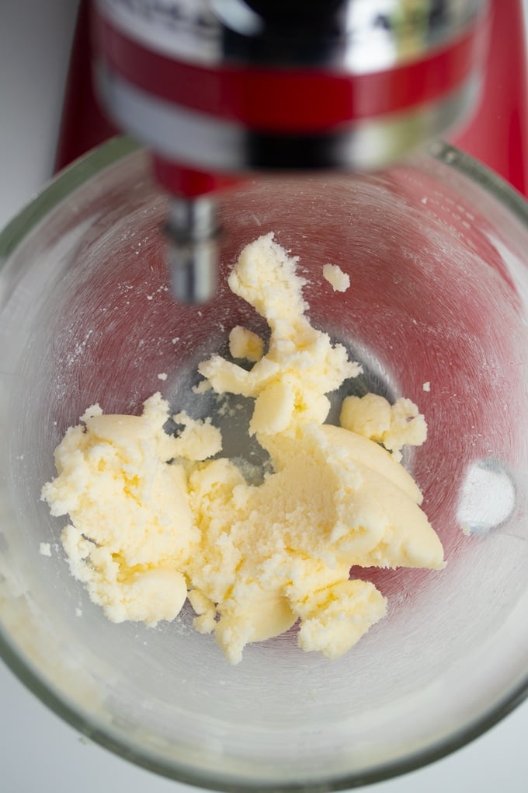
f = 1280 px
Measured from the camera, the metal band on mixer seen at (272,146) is 350mm away.
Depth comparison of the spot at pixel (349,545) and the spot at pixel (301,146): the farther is the spot at pixel (349,545).
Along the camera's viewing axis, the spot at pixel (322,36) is 343mm out.
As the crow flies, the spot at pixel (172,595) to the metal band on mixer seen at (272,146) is 231mm.
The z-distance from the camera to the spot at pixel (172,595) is 522mm.
